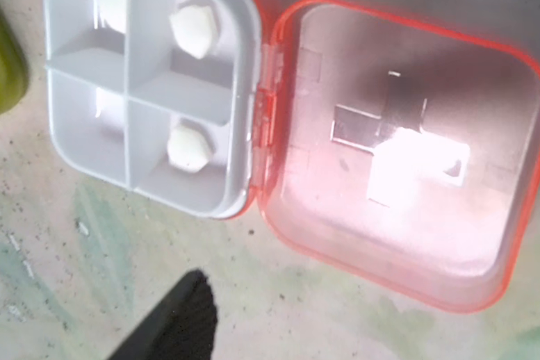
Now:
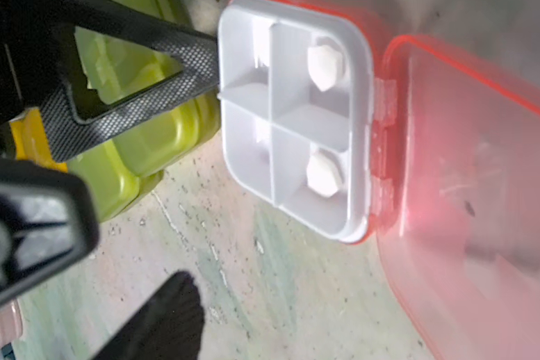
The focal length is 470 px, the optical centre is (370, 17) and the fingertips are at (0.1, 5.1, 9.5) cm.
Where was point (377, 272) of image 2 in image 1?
[239, 235]
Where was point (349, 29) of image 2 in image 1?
out of view
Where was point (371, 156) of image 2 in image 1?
[254, 126]
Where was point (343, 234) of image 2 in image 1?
[218, 211]
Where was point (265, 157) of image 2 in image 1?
[113, 135]
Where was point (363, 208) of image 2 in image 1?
[243, 180]
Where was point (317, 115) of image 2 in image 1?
[182, 83]
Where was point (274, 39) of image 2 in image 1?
out of view
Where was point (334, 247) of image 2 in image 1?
[190, 219]
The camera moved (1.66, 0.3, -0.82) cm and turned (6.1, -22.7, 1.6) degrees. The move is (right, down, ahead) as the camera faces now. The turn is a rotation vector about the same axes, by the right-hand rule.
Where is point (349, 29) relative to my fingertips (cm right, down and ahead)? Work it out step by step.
In image 1: out of view, so can't triangulate
Depth by eye ≈ 13.0 cm
Right of the camera = (x - centre x) * depth / focal length = (349 - 370) * 13.0 / 470 = -0.6 cm
Down from the camera = (y - centre y) * depth / focal length = (29 - 17) * 13.0 / 470 = 0.3 cm
Offset = (right, down, depth) - fingertips = (-0.6, 0.3, 13.0) - (0.1, 5.1, 9.5) = (-0.7, -4.8, 3.5) cm
Would closing now pinch that exact spot? no
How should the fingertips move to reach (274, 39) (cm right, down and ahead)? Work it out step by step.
In image 1: out of view, so can't triangulate
Depth by eye ≈ 14.3 cm
Right of the camera = (x - centre x) * depth / focal length = (274 - 370) * 14.3 / 470 = -2.9 cm
Down from the camera = (y - centre y) * depth / focal length = (39 - 17) * 14.3 / 470 = 0.7 cm
Offset = (right, down, depth) - fingertips = (-2.9, 0.7, 14.3) - (0.1, 5.1, 9.5) = (-3.0, -4.4, 4.8) cm
Would closing now pinch that exact spot? no
